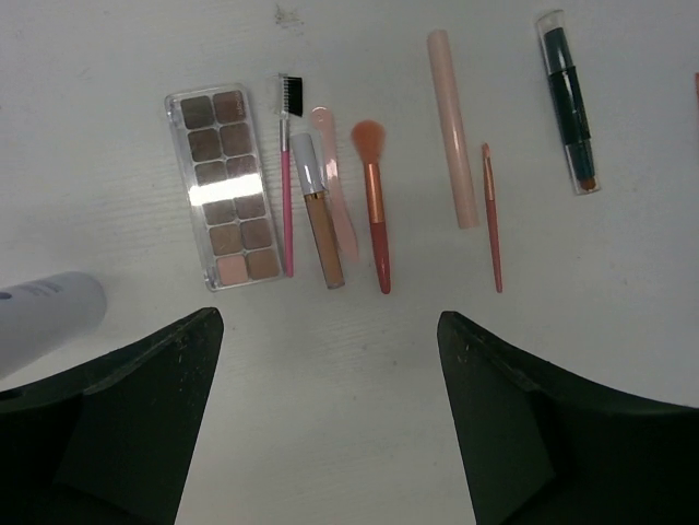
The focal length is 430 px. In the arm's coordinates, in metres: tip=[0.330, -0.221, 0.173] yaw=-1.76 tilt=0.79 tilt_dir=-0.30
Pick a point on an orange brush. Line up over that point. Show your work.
Orange brush: pixel (367, 133)
Going straight down, the gripper lands at: (313, 271)
Gap right in the image: about 0.036 m
Gap up in the image: about 0.093 m
Image right, in the arm's axes = (cos(yaw), sin(yaw)) = (cos(-1.76), sin(-1.76)) = (-0.188, -0.982)
Image up, in the arm's axes = (-sin(yaw), cos(yaw)) = (0.982, -0.188)
Move = gap right * image right + gap up * image up = 0.036 * (-0.188, -0.982) + 0.093 * (0.982, -0.188) = (0.085, -0.053) m
Target = tip + move = (0.330, -0.221) + (0.085, -0.053) = (0.415, -0.274) m
Distance to move = sqrt(0.085^2 + (-0.053)^2) = 0.100 m
Lined up before moving (within 0.02 m)? 0.100 >= 0.02, so no
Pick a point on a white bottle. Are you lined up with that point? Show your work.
White bottle: pixel (49, 311)
Going straight down, the gripper lands at: (313, 271)
Gap right in the image: about -0.149 m
Gap up in the image: about -0.015 m
Image right, in the arm's axes = (cos(yaw), sin(yaw)) = (cos(-1.76), sin(-1.76)) = (-0.188, -0.982)
Image up, in the arm's axes = (-sin(yaw), cos(yaw)) = (0.982, -0.188)
Move = gap right * image right + gap up * image up = -0.149 * (-0.188, -0.982) + (-0.015) * (0.982, -0.188) = (0.013, 0.149) m
Target = tip + move = (0.330, -0.221) + (0.013, 0.149) = (0.343, -0.072) m
Distance to move = sqrt(0.013^2 + 0.149^2) = 0.150 m
Lined up (within 0.02 m)? 0.150 >= 0.02, so no
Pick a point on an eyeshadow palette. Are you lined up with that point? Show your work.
Eyeshadow palette: pixel (212, 128)
Going straight down, the gripper lands at: (313, 271)
Gap right in the image: about -0.066 m
Gap up in the image: about 0.095 m
Image right, in the arm's axes = (cos(yaw), sin(yaw)) = (cos(-1.76), sin(-1.76)) = (-0.188, -0.982)
Image up, in the arm's axes = (-sin(yaw), cos(yaw)) = (0.982, -0.188)
Move = gap right * image right + gap up * image up = -0.066 * (-0.188, -0.982) + 0.095 * (0.982, -0.188) = (0.106, 0.047) m
Target = tip + move = (0.330, -0.221) + (0.106, 0.047) = (0.436, -0.174) m
Distance to move = sqrt(0.106^2 + 0.047^2) = 0.116 m
Lined up (within 0.02 m)? 0.116 >= 0.02, so no
